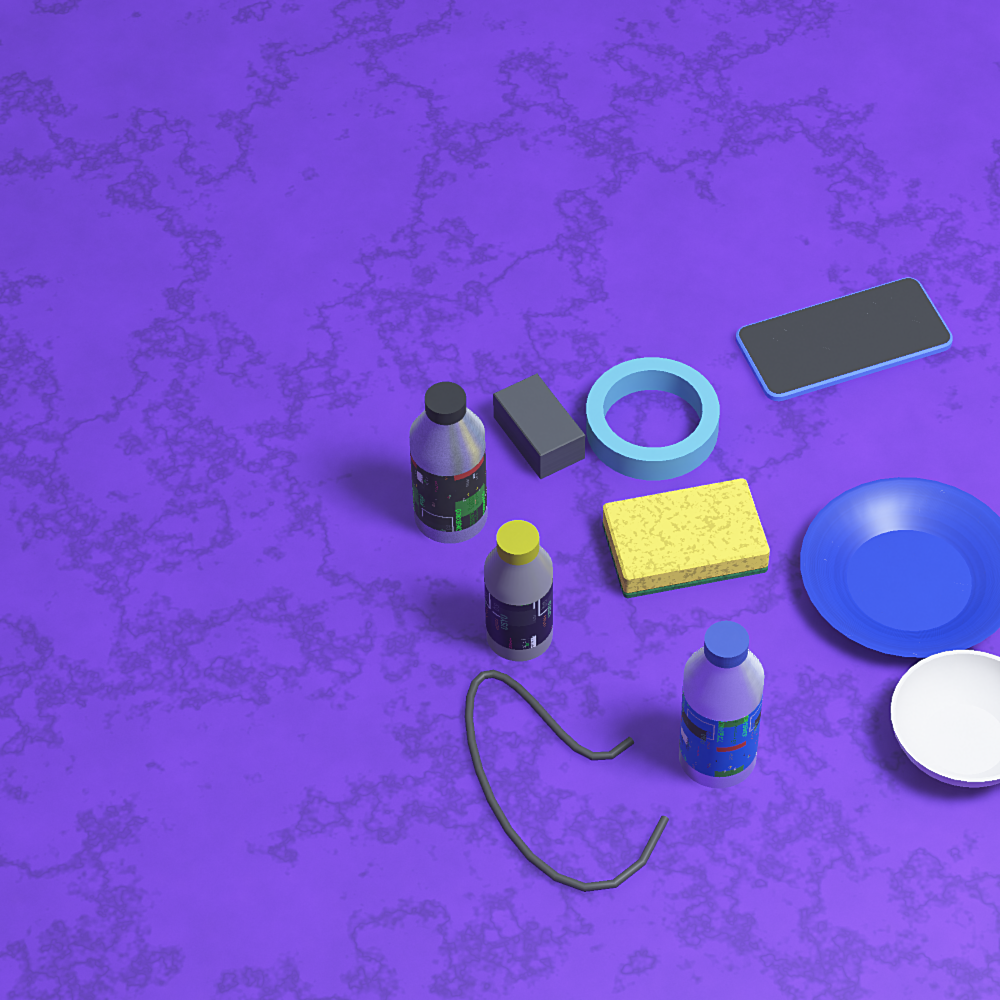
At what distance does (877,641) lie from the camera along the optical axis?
2168 mm

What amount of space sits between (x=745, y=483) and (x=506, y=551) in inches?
9.36

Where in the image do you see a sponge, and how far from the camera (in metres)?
(685, 538), 2.214 metres

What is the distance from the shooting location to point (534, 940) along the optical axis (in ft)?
6.709

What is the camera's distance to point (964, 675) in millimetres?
2149

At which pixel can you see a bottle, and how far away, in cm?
(448, 467), 217.3 cm

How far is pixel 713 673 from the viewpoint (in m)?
2.025

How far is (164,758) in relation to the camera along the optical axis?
7.012 ft

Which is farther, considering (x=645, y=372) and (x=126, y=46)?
(x=126, y=46)

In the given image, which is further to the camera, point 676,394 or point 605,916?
point 676,394

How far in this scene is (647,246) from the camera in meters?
2.424

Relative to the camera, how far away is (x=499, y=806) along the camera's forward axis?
6.900ft

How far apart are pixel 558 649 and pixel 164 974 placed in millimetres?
376

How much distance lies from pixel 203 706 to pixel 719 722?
381 millimetres

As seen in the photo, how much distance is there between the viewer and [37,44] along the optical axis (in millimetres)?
2573

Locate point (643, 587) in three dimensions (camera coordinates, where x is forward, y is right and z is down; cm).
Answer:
(220.7, 10.5, 6.4)

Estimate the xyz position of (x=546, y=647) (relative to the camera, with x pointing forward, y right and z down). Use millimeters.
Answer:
(2186, 34, 107)

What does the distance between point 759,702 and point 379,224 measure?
0.598 meters

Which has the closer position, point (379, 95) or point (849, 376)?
point (849, 376)
